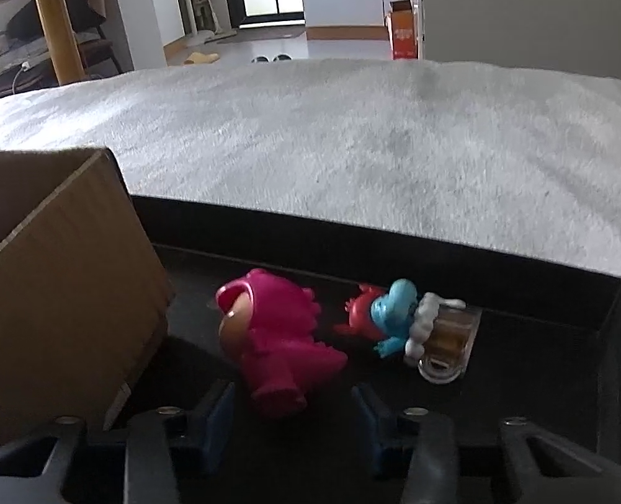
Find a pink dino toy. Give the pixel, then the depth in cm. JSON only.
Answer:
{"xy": [278, 343], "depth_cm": 16.9}

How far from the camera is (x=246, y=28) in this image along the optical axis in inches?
125.12

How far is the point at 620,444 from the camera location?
12.7 cm

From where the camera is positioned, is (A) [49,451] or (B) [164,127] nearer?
(A) [49,451]

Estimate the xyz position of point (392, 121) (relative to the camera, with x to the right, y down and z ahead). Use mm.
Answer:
(77, -123, 418)

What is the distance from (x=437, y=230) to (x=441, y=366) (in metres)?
0.118

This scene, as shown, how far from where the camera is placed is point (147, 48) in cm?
176.5

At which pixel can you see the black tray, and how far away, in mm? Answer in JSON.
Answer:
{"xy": [616, 343], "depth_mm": 161}

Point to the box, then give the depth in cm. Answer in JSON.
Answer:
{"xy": [45, 306], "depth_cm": 13.1}

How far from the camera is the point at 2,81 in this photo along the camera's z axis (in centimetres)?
130.5

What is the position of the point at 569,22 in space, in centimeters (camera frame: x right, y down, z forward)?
(82.4, -73.9, 116.5)

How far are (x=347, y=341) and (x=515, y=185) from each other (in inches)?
7.55

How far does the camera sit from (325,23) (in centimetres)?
259.0

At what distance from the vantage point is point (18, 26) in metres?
1.397

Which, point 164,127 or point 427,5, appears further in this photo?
point 427,5

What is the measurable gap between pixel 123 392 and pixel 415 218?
0.199 meters

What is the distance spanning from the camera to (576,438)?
0.492 feet

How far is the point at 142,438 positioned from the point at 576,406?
0.547 feet

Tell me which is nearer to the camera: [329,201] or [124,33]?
[329,201]

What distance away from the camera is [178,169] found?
0.382 meters
